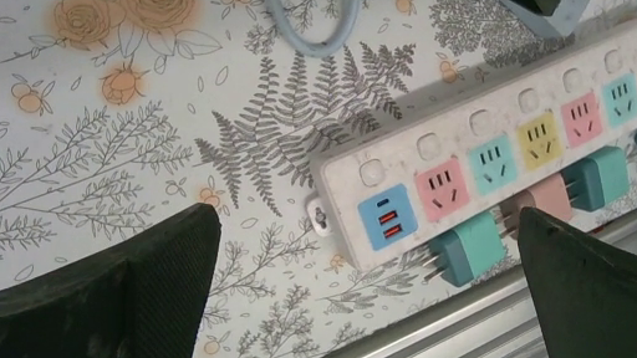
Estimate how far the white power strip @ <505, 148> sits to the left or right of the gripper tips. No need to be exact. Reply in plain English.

0.10 metres to the right, approximately.

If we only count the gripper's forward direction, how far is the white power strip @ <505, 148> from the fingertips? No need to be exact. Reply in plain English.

I'd say 0.14 metres.

